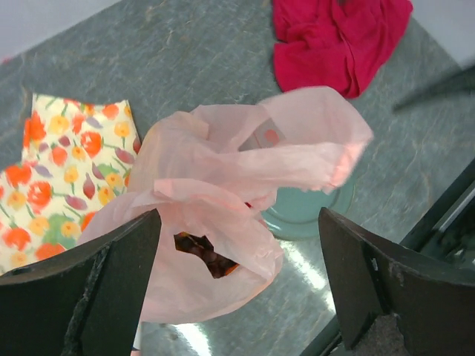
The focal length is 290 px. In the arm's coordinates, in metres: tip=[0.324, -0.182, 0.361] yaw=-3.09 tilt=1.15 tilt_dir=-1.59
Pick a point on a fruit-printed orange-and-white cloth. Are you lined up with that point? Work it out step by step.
Fruit-printed orange-and-white cloth: pixel (82, 146)
Where the gripper would land if lowered straight down: (209, 245)
Offset right in the picture ≈ -0.205 m
Offset up in the picture ≈ 0.149 m
Picture right, in the arm's axes = (cos(yaw), sin(yaw)) = (cos(-3.09), sin(-3.09)) = (-0.999, -0.052)
Picture up, in the arm's axes = (-sin(yaw), cos(yaw)) = (0.052, -0.999)
Move = offset right × picture right + offset up × picture up = -0.205 × (-0.999, -0.052) + 0.149 × (0.052, -0.999) = (0.213, -0.138) m
Target = tip + move = (0.324, -0.182) + (0.213, -0.138) = (0.537, -0.320) m
Distance to move = √(0.213² + (-0.138)²) = 0.254 m
Lined up (within 0.02 m)? 0.254 ≥ 0.02, so no
